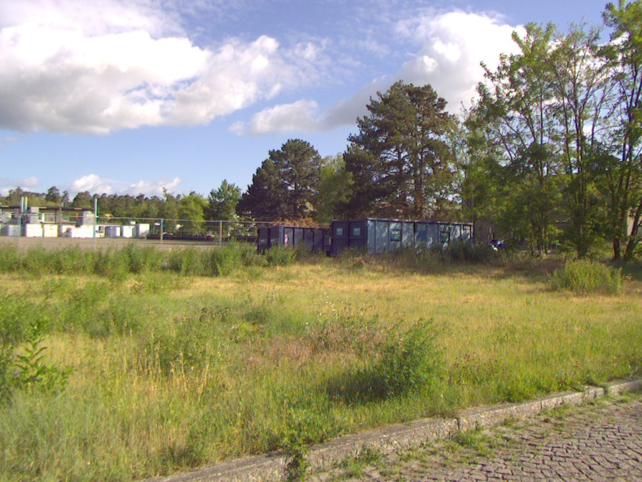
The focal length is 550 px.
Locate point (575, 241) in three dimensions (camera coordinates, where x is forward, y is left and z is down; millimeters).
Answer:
(21956, -9884, 3)

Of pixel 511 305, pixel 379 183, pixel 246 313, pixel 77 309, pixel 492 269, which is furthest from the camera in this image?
pixel 379 183

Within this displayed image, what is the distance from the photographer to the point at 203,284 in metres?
13.3

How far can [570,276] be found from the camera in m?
14.5

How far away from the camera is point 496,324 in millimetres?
8765

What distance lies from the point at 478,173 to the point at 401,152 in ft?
141

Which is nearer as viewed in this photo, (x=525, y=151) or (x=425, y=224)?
(x=525, y=151)

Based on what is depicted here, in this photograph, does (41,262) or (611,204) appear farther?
(611,204)

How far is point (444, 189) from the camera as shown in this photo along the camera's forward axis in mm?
59158

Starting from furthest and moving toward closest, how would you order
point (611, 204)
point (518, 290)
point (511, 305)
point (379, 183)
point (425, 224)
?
point (379, 183), point (425, 224), point (611, 204), point (518, 290), point (511, 305)

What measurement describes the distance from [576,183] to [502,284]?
1091 centimetres

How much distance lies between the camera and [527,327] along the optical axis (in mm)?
8396

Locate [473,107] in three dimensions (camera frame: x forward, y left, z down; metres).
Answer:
(23.94, -6.55, -5.53)

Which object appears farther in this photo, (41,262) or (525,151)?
(525,151)

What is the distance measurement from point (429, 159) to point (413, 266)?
48919mm

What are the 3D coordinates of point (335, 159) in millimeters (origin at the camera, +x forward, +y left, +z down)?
(75635, -2029, -10677)

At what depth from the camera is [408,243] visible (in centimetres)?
2289

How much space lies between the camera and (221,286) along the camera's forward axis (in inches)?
507

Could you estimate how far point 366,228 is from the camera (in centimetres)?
2274

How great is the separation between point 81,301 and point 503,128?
19350 mm

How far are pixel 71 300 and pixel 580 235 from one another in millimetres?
19184

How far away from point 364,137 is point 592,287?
165ft

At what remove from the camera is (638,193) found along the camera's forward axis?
21.6 m
